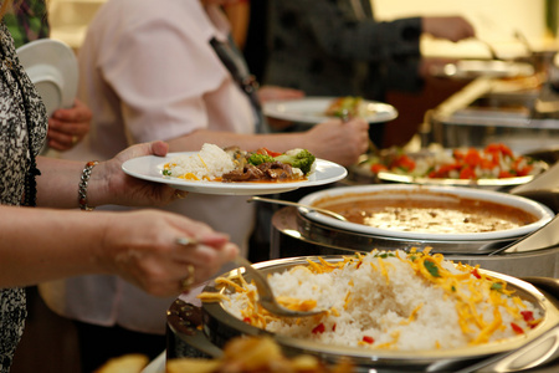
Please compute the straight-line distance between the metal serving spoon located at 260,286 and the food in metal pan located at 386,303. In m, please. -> The distance is about 0.144 m.
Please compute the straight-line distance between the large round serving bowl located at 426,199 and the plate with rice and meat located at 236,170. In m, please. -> The distance is about 0.496 m.
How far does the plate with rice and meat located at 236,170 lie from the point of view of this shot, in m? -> I'd say 1.273 m.
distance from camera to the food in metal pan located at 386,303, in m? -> Somewhere near 1.136 m.
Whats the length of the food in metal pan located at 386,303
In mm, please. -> About 367 mm.
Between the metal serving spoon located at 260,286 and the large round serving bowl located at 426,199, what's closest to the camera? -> The metal serving spoon is the nearer one.
